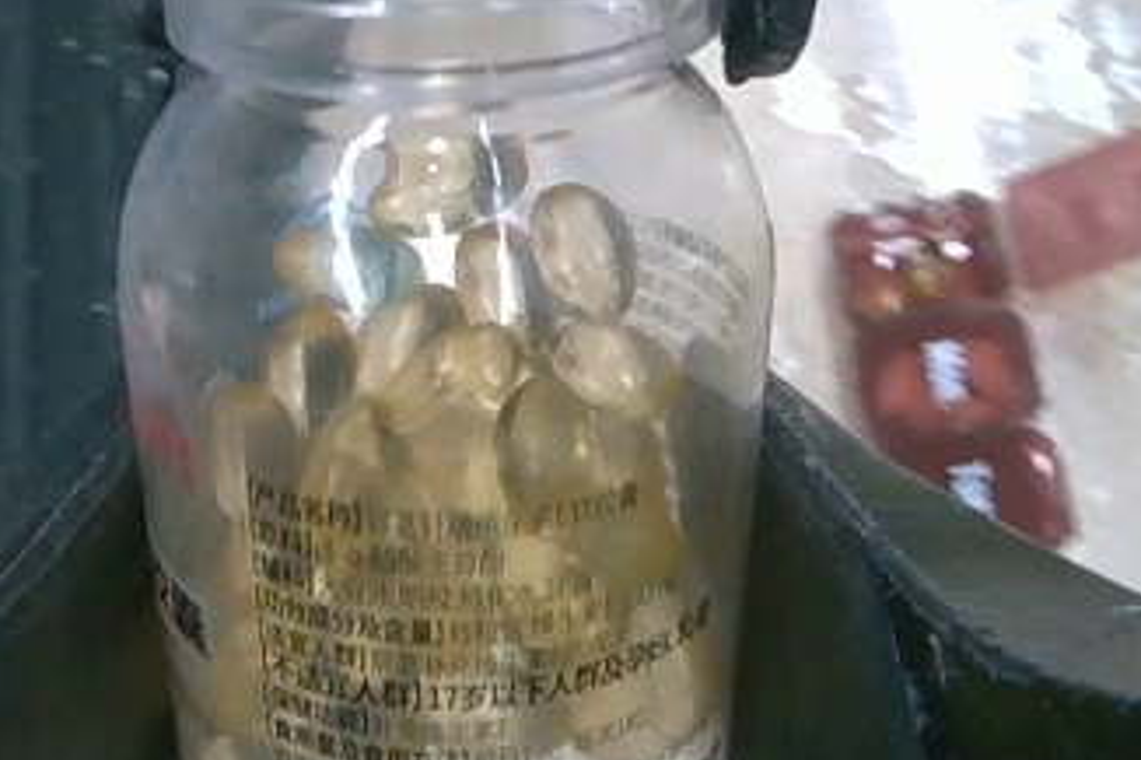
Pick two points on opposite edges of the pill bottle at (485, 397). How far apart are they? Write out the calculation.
Physical size ≈ 4.6 cm
Opposite edges: (134, 397), (757, 397)
Size in the image = 757 − 134 = 623 px
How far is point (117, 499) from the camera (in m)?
0.104
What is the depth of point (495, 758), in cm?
9.8
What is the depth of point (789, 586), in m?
0.083
